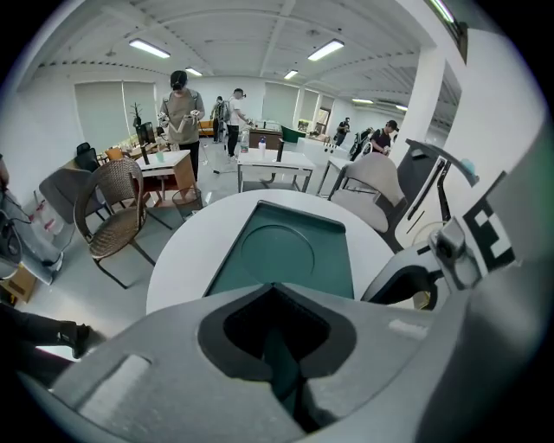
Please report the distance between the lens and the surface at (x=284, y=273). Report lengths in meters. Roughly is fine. Estimated at 0.13 m.
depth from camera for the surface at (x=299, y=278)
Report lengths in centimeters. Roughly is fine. Around 13 cm.
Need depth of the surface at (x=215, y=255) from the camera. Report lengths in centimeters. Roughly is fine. 20 cm.
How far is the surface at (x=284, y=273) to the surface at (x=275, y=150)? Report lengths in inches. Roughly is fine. Looks like 55 in.
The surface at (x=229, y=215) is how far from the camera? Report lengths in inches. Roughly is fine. It's 11 in away.
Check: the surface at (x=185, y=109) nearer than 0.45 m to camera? No.
